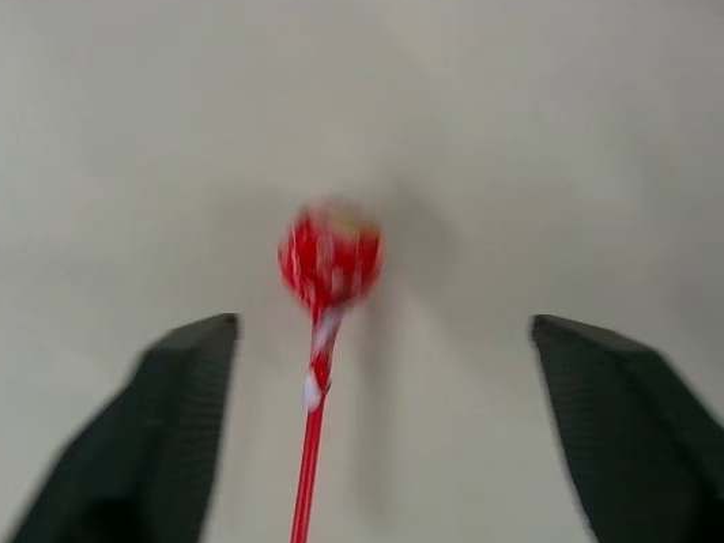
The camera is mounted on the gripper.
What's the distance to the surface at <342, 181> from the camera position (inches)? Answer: I'd estimate 5.6 inches.
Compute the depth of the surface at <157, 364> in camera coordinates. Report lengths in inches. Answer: That's 2.9 inches.
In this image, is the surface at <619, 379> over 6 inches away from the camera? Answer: no
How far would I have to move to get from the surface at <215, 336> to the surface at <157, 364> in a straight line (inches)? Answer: That's roughly 0.6 inches.
